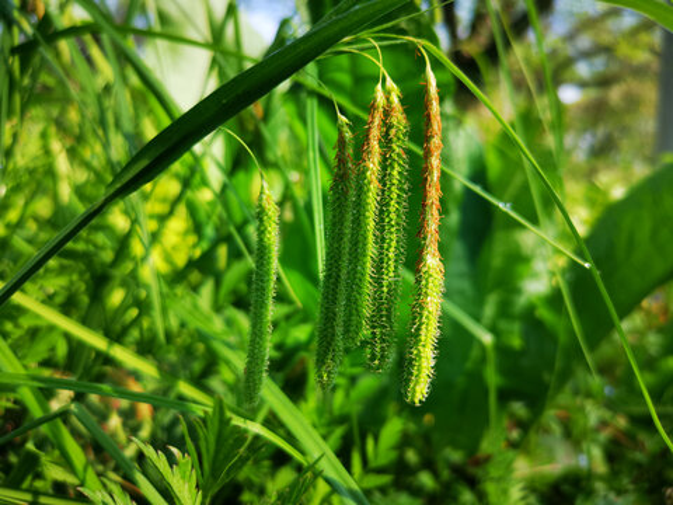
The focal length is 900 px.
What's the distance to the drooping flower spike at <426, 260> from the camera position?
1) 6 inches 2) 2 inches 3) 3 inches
1)
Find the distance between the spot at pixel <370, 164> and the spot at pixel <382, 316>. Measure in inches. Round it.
1 inch
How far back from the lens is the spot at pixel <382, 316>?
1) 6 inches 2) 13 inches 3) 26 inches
1)
